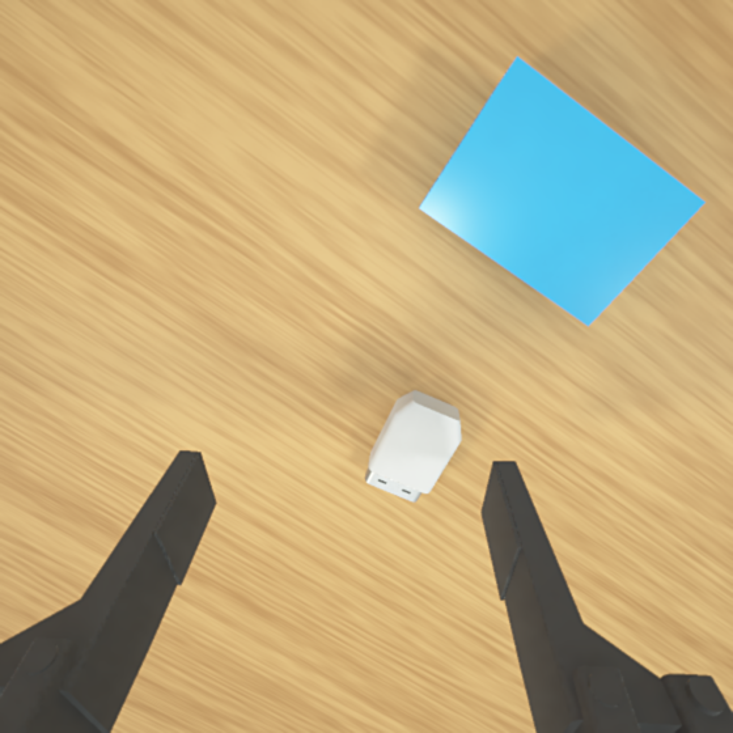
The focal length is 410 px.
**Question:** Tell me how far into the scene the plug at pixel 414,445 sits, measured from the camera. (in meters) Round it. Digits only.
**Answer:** 0.13

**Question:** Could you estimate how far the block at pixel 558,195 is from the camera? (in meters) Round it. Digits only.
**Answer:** 0.09

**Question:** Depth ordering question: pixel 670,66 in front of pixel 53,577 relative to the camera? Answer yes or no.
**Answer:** yes

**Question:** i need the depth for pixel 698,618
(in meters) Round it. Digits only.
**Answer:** 0.16

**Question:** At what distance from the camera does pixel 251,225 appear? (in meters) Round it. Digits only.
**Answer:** 0.13

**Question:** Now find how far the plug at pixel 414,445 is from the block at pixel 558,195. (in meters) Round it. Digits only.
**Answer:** 0.08

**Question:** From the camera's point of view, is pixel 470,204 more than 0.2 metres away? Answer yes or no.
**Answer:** no

